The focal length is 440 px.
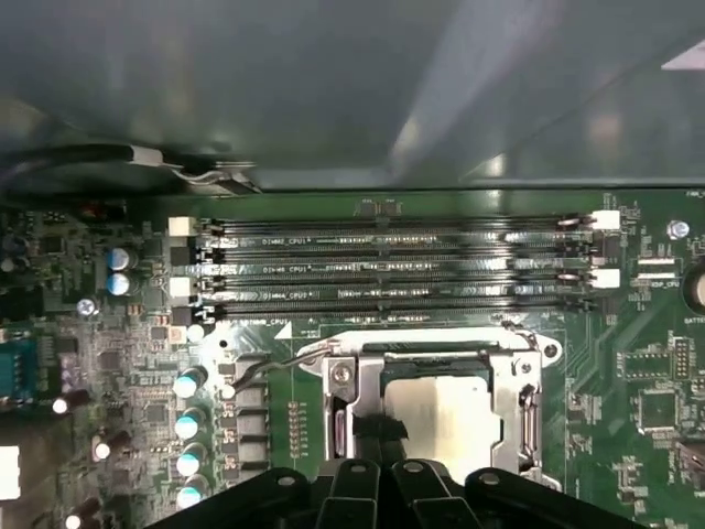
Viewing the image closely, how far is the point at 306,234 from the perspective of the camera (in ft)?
0.543

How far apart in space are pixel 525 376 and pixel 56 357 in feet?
0.589

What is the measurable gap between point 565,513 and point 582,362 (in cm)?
9.5

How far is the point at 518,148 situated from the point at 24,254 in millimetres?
176

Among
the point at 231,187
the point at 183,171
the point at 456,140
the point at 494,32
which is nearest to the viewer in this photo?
the point at 494,32

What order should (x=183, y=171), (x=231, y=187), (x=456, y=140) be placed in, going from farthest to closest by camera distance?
(x=231, y=187) > (x=183, y=171) > (x=456, y=140)

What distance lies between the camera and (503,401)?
0.165 m

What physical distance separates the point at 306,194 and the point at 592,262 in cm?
10.8

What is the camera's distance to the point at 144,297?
0.165 m

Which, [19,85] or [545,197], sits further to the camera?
[545,197]

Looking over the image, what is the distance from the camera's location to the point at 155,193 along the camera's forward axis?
0.163 meters

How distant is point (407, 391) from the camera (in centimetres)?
16.3

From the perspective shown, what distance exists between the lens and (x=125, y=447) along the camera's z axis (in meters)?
0.166

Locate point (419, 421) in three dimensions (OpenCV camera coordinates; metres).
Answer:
(0.026, 0.057, 0.163)

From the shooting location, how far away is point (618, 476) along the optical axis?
0.175 m

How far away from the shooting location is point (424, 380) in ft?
0.534

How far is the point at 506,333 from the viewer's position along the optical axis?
6.66 inches

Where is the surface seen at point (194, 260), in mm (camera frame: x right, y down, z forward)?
(-54, -4, 151)

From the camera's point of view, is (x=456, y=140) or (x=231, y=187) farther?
(x=231, y=187)

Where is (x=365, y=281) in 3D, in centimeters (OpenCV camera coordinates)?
(0.6, 0.4, 16.7)

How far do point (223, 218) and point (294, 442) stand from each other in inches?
3.56

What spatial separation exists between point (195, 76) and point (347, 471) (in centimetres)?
9.7
